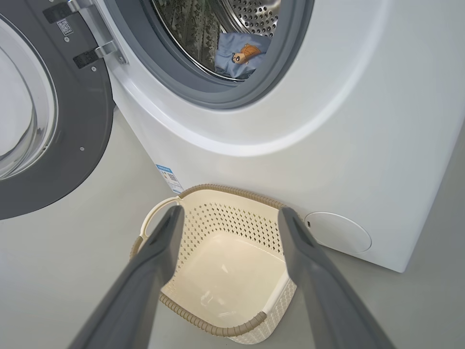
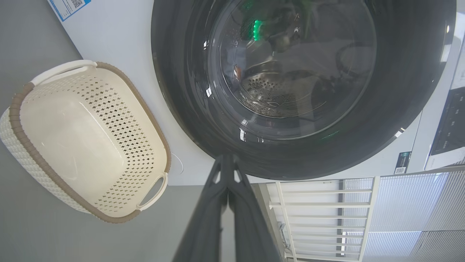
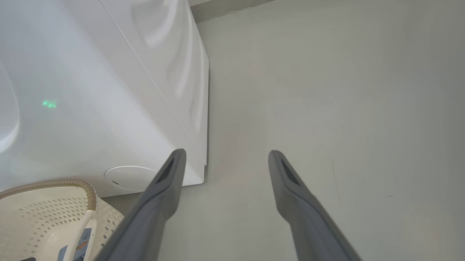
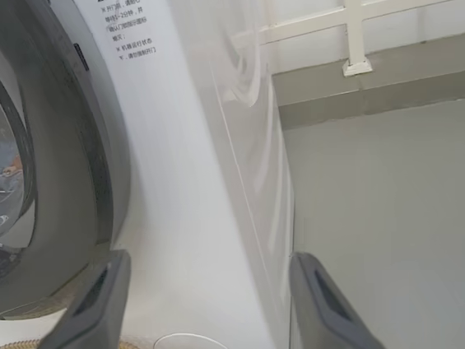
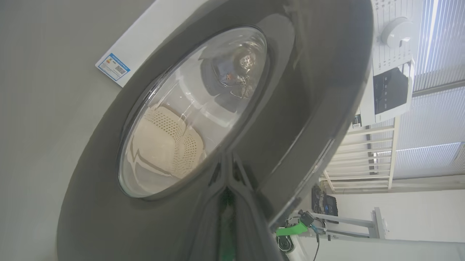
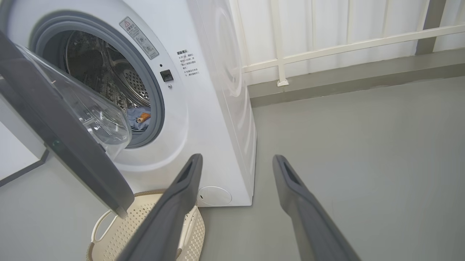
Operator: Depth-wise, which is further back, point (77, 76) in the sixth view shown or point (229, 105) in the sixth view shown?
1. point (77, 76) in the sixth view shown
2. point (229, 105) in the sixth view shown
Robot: 1.
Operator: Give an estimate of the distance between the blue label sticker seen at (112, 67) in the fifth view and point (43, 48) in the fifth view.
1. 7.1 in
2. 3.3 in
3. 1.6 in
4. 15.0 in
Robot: 1.
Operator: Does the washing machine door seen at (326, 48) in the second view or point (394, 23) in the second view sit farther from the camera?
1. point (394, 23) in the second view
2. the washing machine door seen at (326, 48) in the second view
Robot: 2.
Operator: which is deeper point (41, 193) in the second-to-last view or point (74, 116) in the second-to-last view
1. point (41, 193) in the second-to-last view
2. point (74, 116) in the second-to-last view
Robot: 2.
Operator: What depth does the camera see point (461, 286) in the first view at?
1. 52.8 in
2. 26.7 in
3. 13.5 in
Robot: 3.
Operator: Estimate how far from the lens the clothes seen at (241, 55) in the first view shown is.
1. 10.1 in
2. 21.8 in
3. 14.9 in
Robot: 3.
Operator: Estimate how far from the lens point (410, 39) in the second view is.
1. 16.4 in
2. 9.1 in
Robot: 2.
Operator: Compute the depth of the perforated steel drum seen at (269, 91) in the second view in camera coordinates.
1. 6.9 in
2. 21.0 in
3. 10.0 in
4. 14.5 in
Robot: 4.
